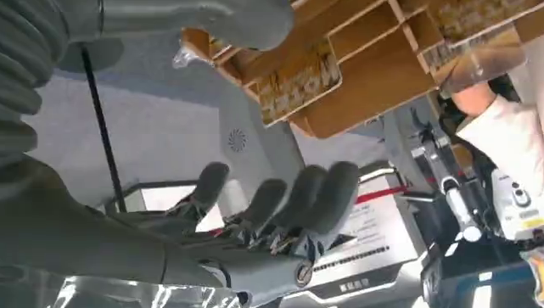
Report the depth value at the cards at x=294, y=86. Measure in inches. -> Around 8.7 inches.
Which is the more distant of the point at x=377, y=70 and the point at x=472, y=2? -> The point at x=377, y=70 is the more distant one.
At what distance from the camera does the point at x=306, y=25 appear (inches)? -> Looks like 8.9 inches.
